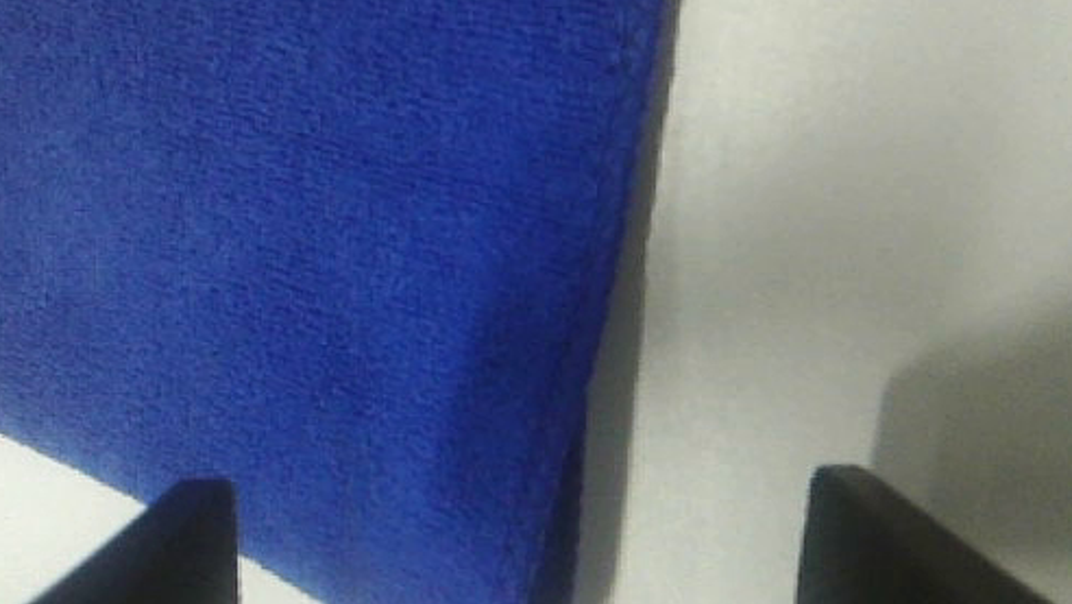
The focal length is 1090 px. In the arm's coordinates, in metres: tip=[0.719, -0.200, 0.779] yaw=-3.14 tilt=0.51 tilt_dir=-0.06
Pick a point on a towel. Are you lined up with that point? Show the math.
Towel: at (232, 99)
Going straight down, the gripper lands at: (625, 432)
Error right in the image ≈ -0.063 m
Error up in the image ≈ 0.040 m
Image right, in the arm's axes = (cos(yaw), sin(yaw)) = (cos(-3.14), sin(-3.14)) = (-1.000, -0.002)
Image up, in the arm's axes = (-sin(yaw), cos(yaw)) = (0.002, -1.000)
Move = error right × image right + error up × image up = -0.063 × (-1.000, -0.002) + 0.040 × (0.002, -1.000) = (0.063, -0.040) m
Goal = tip + move = (0.719, -0.200) + (0.063, -0.040) = (0.782, -0.240) m
Distance to move = √(0.063² + (-0.040)²) = 0.075 m
Lined up (within 0.02 m)? 0.075 ≥ 0.02, so no
